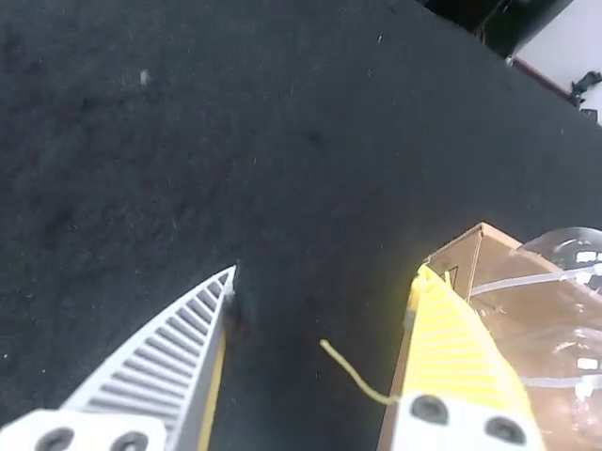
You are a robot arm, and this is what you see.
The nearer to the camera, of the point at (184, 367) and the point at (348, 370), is the point at (184, 367).
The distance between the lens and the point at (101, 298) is 185 millimetres.
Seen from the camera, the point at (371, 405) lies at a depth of 199 millimetres.
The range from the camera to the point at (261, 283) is 209 millimetres.
